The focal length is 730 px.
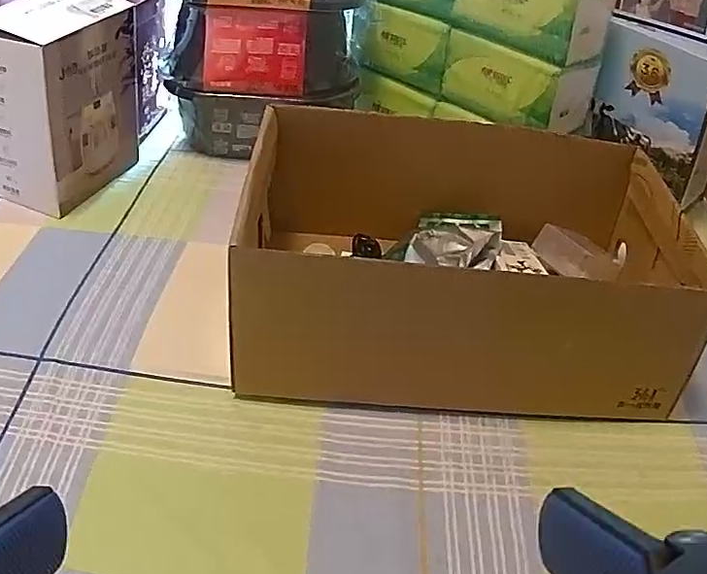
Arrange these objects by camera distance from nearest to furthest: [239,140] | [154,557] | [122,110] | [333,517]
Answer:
[154,557] → [333,517] → [122,110] → [239,140]

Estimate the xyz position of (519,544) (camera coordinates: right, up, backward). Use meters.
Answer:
(0.107, -0.162, -0.434)

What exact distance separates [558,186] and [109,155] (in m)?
0.440

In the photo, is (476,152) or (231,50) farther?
(231,50)

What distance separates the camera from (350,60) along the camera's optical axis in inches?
29.53

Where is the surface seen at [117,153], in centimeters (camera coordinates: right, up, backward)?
(-24.3, 14.0, -71.5)

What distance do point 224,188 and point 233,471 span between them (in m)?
0.354

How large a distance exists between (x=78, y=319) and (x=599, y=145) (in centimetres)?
47.1

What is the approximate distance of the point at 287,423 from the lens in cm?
50.0

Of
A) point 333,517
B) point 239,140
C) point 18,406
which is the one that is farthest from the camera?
point 239,140

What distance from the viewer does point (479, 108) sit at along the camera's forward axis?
72.0cm

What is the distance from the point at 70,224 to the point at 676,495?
579mm

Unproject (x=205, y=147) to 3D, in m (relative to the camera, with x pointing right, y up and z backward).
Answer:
(-0.161, 0.154, -0.775)

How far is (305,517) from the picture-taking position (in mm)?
438

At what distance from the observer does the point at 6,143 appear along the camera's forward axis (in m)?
0.632

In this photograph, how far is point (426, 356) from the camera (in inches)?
19.08

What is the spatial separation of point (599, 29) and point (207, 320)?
0.469 metres

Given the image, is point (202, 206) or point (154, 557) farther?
point (202, 206)

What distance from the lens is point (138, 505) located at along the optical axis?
1.405 feet

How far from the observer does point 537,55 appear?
65.0cm

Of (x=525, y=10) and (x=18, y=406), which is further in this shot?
(x=525, y=10)

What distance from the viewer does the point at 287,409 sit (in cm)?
51.0

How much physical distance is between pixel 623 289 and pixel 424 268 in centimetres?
13.2
